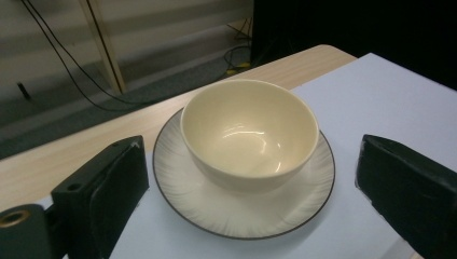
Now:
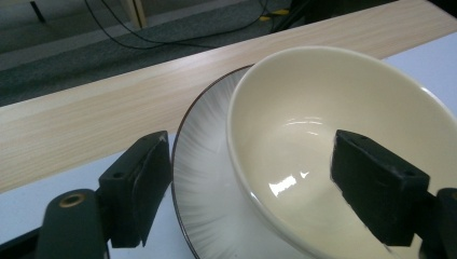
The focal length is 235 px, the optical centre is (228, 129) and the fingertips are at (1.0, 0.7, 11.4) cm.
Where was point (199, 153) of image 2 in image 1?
[172, 157]
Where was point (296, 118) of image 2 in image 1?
[234, 125]
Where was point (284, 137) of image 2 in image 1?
[229, 139]
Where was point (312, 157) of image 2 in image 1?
[249, 147]
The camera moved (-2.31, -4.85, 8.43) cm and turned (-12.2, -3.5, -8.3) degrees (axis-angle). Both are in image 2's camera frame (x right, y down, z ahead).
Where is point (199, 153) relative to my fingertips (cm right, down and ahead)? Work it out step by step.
Same point in image 1: (172, 157)
Lens distortion: small
Without the rotation = (172, 157) rotated by (12.2, 3.5, 8.3) degrees = (187, 100)
Shift in y = 100 - 153 = -53 px
Pixels from centre = 100 - 129 = -29 px
Depth = (focal length * move down - pixels from centre * move ahead) / shift = (235 * (-4.85) - (-29) * 8.43) / (-53) = (-1139.75 - (-244.47)) / (-53) = -895.28 / (-53) = 16.9 cm
Right of the camera = (x - centre x) * depth / focal length = (199 - 228) * 16.9 / 235 = -2.1 cm
Down from the camera = (y - centre y) * depth / focal length = (153 - 129) * 16.9 / 235 = 1.7 cm
From the fingertips = (right, down, depth) - fingertips = (-2.1, 1.7, 16.9) - (1.0, 0.7, 11.4) = (-3.1, 1.0, 5.5) cm
If I closed now, would that point be between the fingertips? no
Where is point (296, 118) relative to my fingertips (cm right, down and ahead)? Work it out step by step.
Same point in image 1: (234, 125)
Lens distortion: small
Without the rotation = (234, 125) rotated by (12.2, 3.5, 8.3) degrees = (253, 76)
Shift in x = 253 - 296 = -43 px
Pixels from centre = 253 - 228 = 25 px
Depth = (focal length * move right - pixels from centre * move ahead) / shift = (235 * (-2.31) - 25 * 8.43) / (-43) = (-542.85 - 210.75) / (-43) = -753.6 / (-43) = 17.5 cm
Right of the camera = (x - centre x) * depth / focal length = (296 - 228) * 17.5 / 235 = 5.1 cm
Down from the camera = (y - centre y) * depth / focal length = (118 - 129) * 17.5 / 235 = -0.8 cm
From the fingertips = (right, down, depth) - fingertips = (5.1, -0.8, 17.5) - (1.0, 0.7, 11.4) = (4.1, -1.5, 6.1) cm
If I closed now, would that point be between the fingertips? no
